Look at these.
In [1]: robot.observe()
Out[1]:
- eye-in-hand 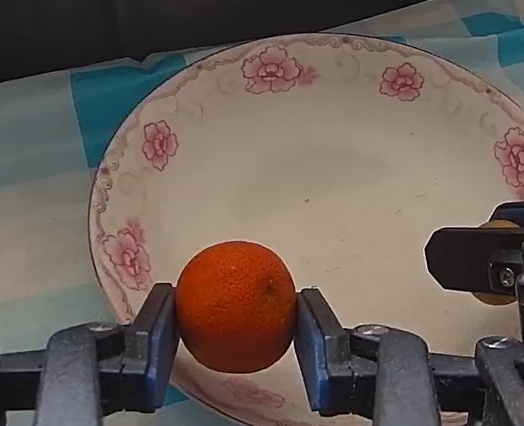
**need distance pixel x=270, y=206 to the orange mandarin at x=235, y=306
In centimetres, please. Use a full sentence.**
A string stretched from pixel x=270, y=206 to the orange mandarin at x=235, y=306 would measure 10.1 cm.

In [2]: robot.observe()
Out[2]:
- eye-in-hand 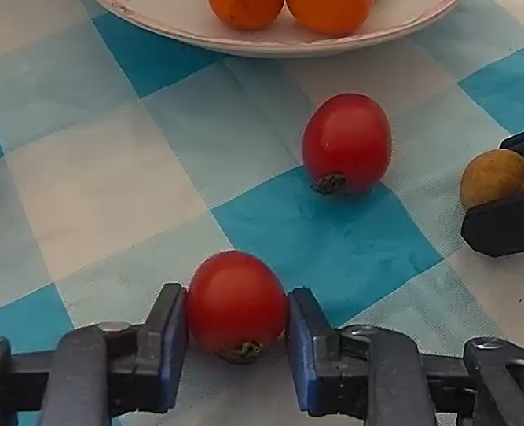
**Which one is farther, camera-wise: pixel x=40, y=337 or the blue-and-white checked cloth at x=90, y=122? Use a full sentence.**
Of pixel x=40, y=337 and the blue-and-white checked cloth at x=90, y=122, the more remote from the camera is the blue-and-white checked cloth at x=90, y=122.

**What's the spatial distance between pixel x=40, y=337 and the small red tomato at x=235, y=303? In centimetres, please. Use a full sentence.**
The distance of pixel x=40, y=337 from the small red tomato at x=235, y=303 is about 6.8 cm.

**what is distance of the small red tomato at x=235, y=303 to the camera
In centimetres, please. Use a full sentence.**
The small red tomato at x=235, y=303 has a depth from the camera of 14.0 cm.

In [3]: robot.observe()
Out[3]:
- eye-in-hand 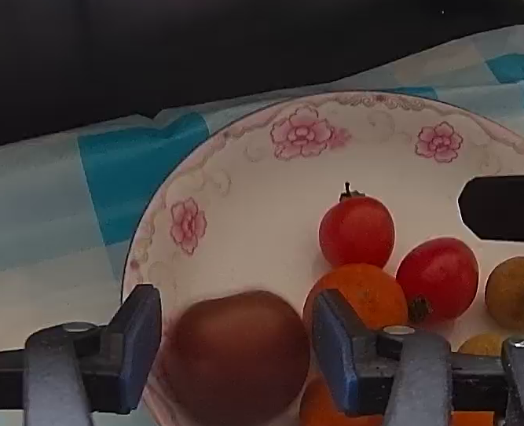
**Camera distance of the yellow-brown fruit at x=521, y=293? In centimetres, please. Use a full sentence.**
Seen from the camera, the yellow-brown fruit at x=521, y=293 lies at a depth of 19.3 cm.

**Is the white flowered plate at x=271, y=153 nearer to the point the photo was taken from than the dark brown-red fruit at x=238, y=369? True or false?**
False

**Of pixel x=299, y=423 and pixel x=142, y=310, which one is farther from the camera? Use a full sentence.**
For pixel x=142, y=310 versus pixel x=299, y=423, the deeper object is pixel x=299, y=423.

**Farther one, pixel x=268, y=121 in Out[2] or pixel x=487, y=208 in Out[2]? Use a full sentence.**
Seen from the camera, of pixel x=268, y=121 in Out[2] and pixel x=487, y=208 in Out[2] the further one is pixel x=268, y=121 in Out[2].

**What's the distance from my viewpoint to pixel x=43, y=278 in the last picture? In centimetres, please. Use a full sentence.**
The distance from the camera to pixel x=43, y=278 in the last picture comes out to 21.7 cm.

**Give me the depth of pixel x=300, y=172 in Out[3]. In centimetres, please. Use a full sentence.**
The image puts pixel x=300, y=172 in Out[3] at a depth of 23.9 cm.

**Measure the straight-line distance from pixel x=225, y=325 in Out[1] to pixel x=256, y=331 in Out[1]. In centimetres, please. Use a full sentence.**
The vector from pixel x=225, y=325 in Out[1] to pixel x=256, y=331 in Out[1] has a length of 0.7 cm.

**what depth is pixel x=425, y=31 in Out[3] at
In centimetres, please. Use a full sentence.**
The estimated depth of pixel x=425, y=31 in Out[3] from the camera is 29.5 cm.

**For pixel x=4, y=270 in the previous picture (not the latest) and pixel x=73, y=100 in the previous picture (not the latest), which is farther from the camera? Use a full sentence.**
Between pixel x=4, y=270 in the previous picture (not the latest) and pixel x=73, y=100 in the previous picture (not the latest), the more distant from the lens is pixel x=73, y=100 in the previous picture (not the latest).

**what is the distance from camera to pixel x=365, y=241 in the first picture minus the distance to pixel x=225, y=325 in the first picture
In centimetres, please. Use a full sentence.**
Along the optical axis, pixel x=365, y=241 in the first picture is offset behind pixel x=225, y=325 in the first picture by 9.0 cm.

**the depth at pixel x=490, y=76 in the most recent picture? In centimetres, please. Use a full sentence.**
Seen from the camera, pixel x=490, y=76 in the most recent picture lies at a depth of 29.9 cm.

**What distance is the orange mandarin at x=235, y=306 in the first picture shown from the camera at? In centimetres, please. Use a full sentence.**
The orange mandarin at x=235, y=306 in the first picture shown is at a depth of 13.5 cm.

